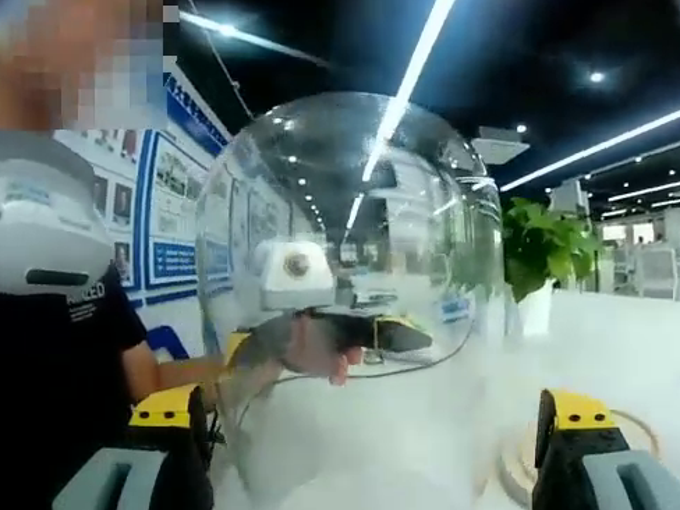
depth of the point at column 190, row 271
Roughly is fine. Spell it out.
Two hundred thirty-one centimetres.

checking depth order, the point at column 569, row 96 or the point at column 167, row 73 nearer the camera?
The point at column 167, row 73.

Which is nearest the camera out of the point at column 616, row 275 and the point at column 383, row 4?
The point at column 383, row 4.

Answer this for the image: the point at column 566, row 172 closer to the camera than the point at column 510, row 396?
No.

How far are the point at column 190, row 271 and the point at column 167, row 73 from each other? Roughly is fine. Spell it out.
One hundred sixty-four centimetres.

How far apart, point to point, are the point at column 383, row 4 and the point at column 569, row 96? Roughly is fine. Spell it out.
Two hundred twenty-seven centimetres.

